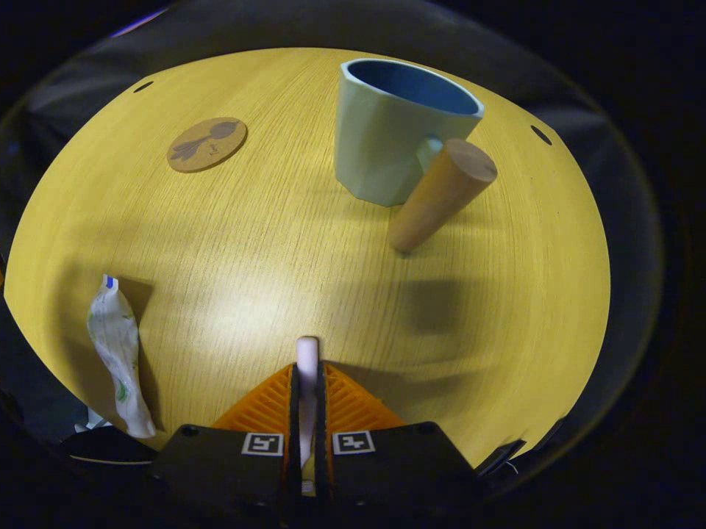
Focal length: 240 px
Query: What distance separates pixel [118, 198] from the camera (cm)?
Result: 13.8
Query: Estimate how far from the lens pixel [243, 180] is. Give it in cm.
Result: 15.8
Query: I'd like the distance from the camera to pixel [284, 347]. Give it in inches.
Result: 5.2
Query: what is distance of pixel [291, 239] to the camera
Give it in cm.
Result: 15.1
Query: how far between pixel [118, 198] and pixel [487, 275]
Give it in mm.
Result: 346
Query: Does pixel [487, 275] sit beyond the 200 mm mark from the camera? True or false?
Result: false
